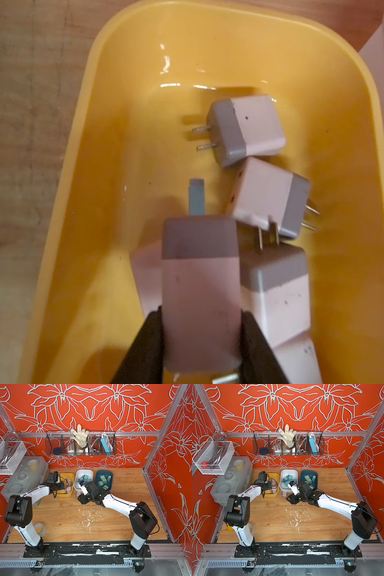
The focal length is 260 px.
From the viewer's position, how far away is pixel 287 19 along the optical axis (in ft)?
0.48

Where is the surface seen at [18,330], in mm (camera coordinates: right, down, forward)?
(-105, 78, 161)

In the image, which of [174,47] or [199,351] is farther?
[174,47]

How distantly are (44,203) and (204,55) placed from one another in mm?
146

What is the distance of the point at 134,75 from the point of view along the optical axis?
17.2 cm

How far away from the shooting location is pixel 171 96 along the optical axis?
19.4cm

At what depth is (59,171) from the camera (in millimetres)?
182

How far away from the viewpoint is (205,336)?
8.0 cm

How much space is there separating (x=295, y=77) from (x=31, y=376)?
0.691 ft

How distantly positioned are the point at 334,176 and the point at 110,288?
6.31 inches

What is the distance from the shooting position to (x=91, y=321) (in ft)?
0.51

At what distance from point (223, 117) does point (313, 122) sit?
72 mm

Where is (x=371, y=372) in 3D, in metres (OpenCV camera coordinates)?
(0.089, 0.083, 0.128)

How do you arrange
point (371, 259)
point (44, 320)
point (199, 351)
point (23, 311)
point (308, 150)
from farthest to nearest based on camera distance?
1. point (308, 150)
2. point (23, 311)
3. point (371, 259)
4. point (44, 320)
5. point (199, 351)

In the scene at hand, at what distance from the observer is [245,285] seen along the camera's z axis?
143mm

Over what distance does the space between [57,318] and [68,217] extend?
4.1 cm

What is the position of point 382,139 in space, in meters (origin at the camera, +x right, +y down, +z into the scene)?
(0.104, -0.027, 0.136)

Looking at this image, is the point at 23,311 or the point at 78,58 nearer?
the point at 23,311

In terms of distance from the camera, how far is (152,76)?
0.18 m

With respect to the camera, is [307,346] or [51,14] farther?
[51,14]

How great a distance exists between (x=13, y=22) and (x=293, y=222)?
25.7cm

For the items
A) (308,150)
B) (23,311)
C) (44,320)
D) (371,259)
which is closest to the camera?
(44,320)

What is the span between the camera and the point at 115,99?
160 millimetres
